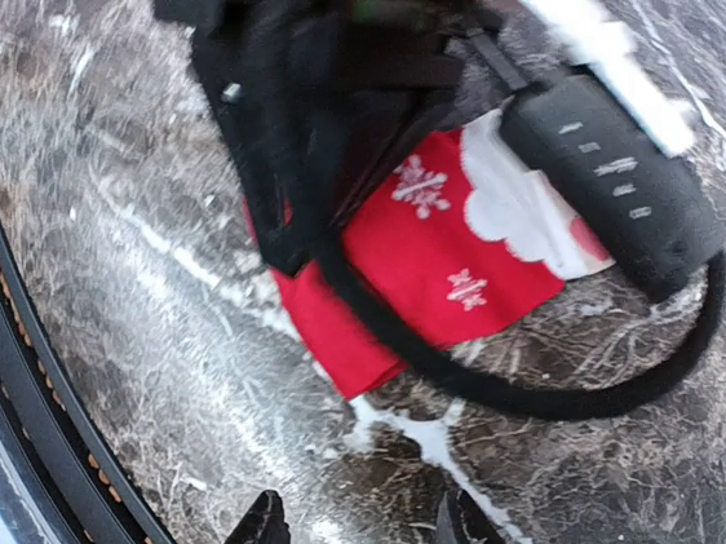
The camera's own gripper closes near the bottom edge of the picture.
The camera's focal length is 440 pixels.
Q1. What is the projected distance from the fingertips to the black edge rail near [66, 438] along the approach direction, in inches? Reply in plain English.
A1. The black edge rail near [66, 438] is 2.4 in ahead.

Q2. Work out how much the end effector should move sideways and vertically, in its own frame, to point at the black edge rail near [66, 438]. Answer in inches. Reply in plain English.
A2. In the tool frame, pointing the fingers straight at the black edge rail near [66, 438] calls for a shift of 5.3 in left and 1.4 in down.

